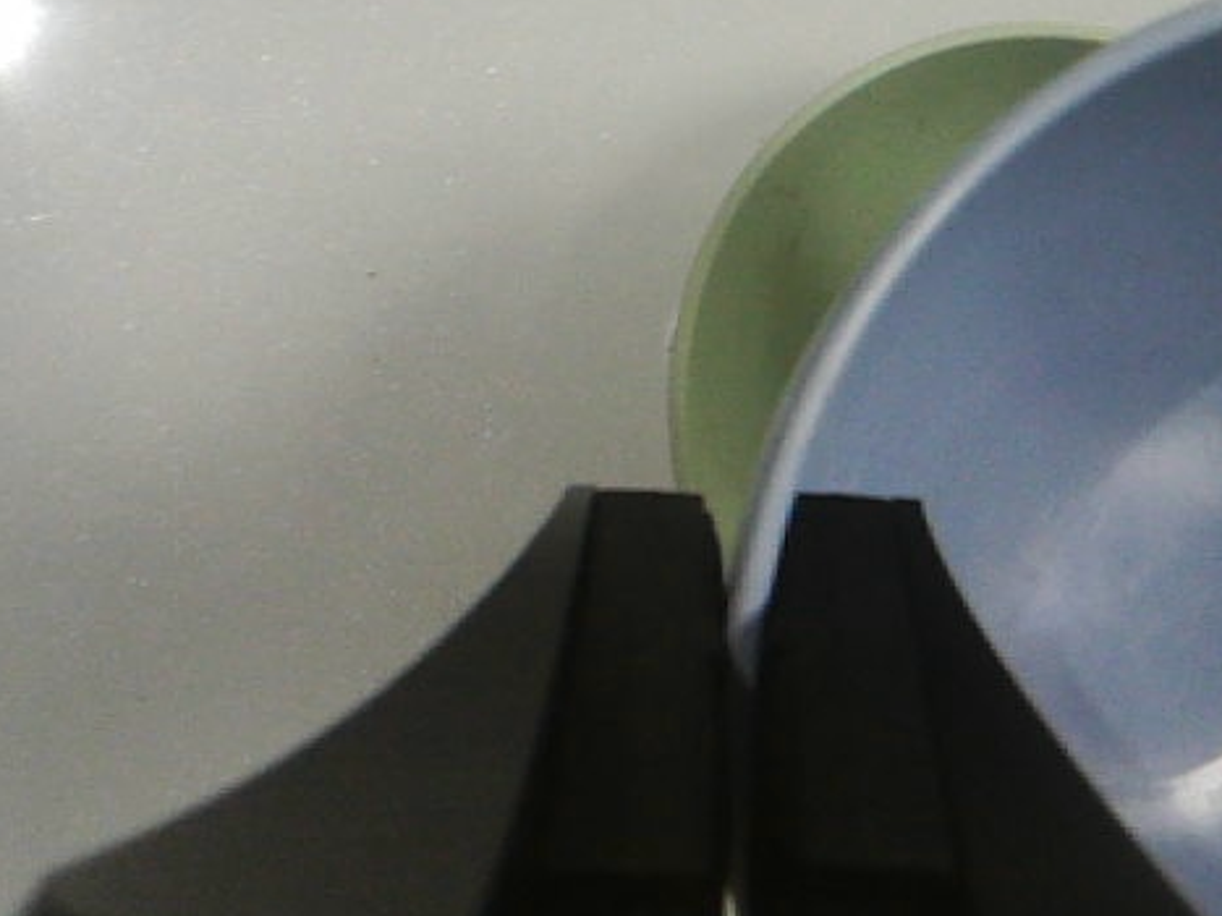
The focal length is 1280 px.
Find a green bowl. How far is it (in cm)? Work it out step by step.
Location: (867, 147)
Edges: (673, 448), (976, 31)
Size in the image = √((976 − 673)² + (448 − 31)²) = 515 px
True size ≈ 8.3 cm
Distance from the camera = focal length × true size / size in the image = 1280 × 8.3 / 515 = 20.6 cm
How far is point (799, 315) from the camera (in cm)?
22.9
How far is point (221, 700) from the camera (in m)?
0.25
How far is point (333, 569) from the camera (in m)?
0.26
